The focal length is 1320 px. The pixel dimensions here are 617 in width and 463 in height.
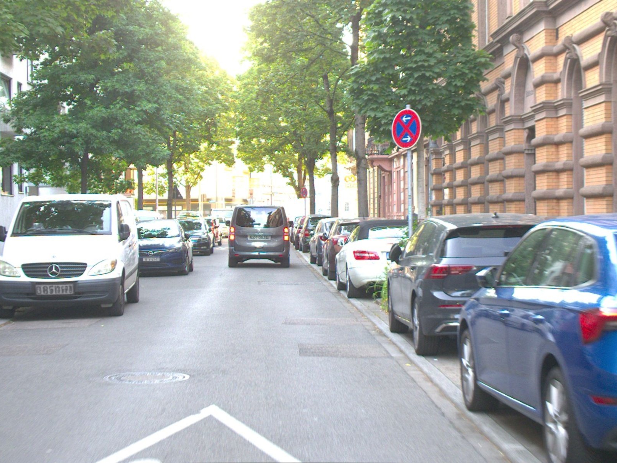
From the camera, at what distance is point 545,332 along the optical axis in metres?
7.72

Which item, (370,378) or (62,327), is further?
(62,327)

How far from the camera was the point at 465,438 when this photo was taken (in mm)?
8965

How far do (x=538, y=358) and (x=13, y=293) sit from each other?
493 inches

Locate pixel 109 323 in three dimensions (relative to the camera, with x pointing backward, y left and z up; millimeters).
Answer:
(-18369, 2769, -1268)

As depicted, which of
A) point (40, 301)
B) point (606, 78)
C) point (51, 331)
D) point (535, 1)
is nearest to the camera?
point (51, 331)

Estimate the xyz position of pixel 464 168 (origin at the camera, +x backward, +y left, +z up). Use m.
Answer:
(-45.19, -5.33, 2.15)

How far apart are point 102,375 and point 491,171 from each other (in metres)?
27.9

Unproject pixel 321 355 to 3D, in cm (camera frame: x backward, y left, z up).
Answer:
(-1403, -14, -131)

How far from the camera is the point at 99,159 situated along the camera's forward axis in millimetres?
36253

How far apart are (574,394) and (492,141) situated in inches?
1266

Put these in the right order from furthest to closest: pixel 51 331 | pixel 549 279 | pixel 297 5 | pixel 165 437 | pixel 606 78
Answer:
pixel 297 5 > pixel 606 78 > pixel 51 331 > pixel 165 437 > pixel 549 279

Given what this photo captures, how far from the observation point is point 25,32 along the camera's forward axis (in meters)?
19.6

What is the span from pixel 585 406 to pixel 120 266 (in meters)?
13.0

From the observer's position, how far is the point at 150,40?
1372 inches

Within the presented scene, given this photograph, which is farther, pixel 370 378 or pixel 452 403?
pixel 370 378

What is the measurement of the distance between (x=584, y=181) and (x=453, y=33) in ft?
27.4

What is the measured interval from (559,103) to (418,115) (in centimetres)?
956

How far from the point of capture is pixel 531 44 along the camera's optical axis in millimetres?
30700

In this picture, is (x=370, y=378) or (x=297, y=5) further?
(x=297, y=5)

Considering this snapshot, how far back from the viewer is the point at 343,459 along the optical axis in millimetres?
8211

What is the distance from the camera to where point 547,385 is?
755 centimetres

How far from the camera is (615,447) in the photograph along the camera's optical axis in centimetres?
668
